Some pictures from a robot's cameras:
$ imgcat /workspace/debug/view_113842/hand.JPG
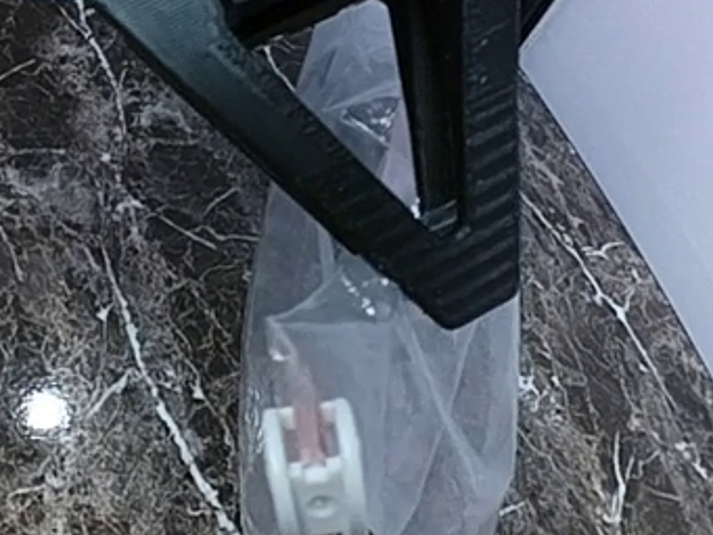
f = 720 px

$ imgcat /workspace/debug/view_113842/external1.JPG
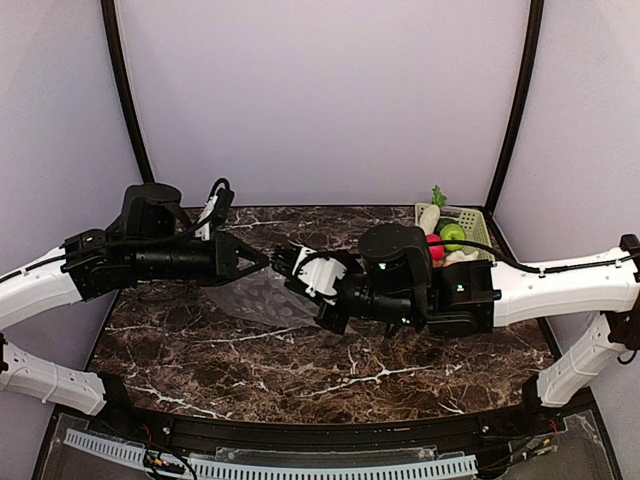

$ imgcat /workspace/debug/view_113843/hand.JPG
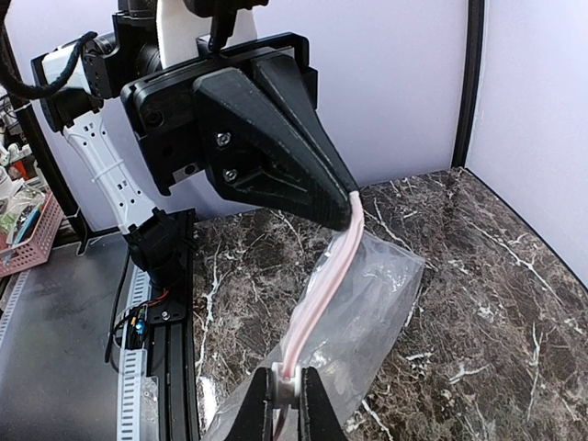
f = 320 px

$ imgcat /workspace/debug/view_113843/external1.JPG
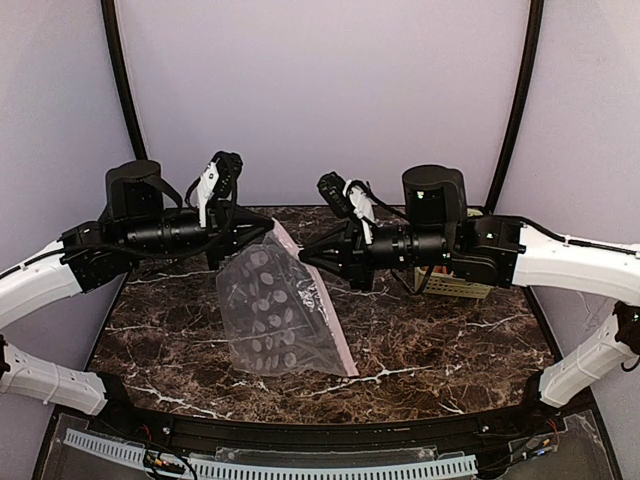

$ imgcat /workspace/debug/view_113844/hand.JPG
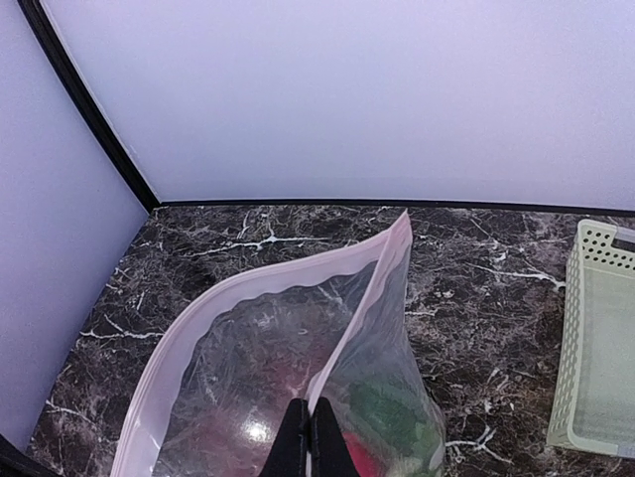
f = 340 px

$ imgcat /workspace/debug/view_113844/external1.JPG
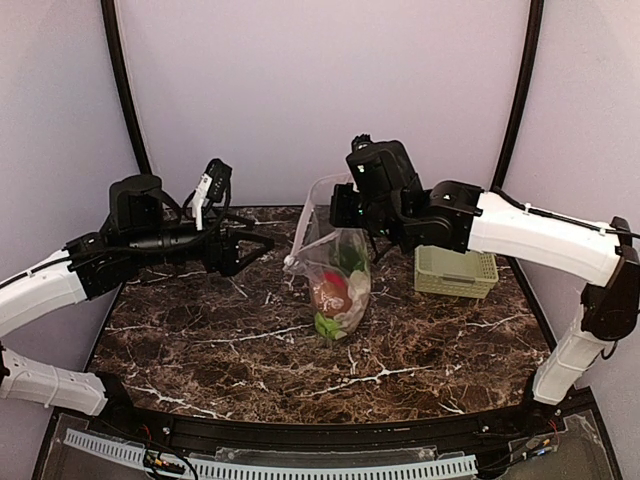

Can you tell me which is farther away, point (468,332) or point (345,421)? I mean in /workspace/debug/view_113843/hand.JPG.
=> Point (468,332)
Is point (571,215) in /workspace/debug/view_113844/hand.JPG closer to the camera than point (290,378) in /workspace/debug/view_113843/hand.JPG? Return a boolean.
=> False
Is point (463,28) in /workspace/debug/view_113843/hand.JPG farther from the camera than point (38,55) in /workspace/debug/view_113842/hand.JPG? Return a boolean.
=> True
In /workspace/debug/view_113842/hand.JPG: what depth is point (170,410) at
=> Approximately 383 mm
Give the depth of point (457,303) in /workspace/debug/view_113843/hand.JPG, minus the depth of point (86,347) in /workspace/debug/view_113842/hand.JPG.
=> 65 mm
